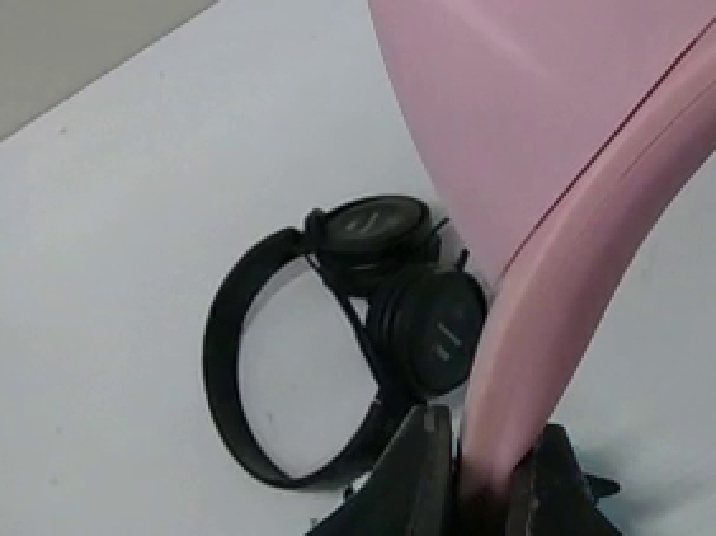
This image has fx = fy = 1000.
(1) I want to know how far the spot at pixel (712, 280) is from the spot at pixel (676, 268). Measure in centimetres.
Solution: Around 2 cm.
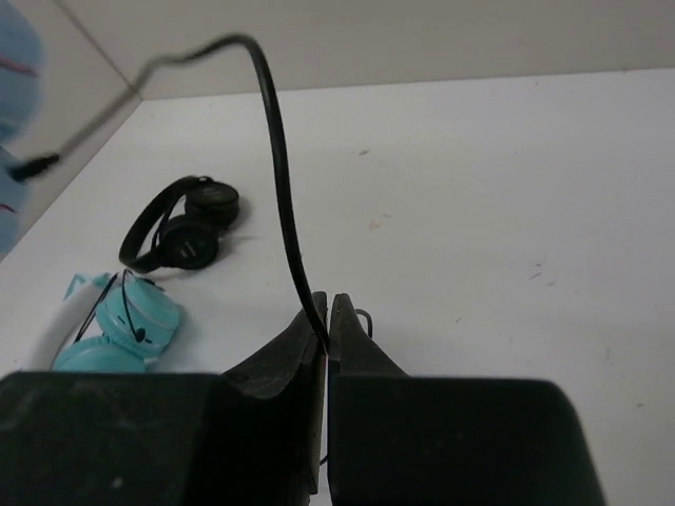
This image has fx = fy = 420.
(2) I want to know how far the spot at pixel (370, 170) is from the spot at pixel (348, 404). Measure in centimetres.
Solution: Around 50 cm.
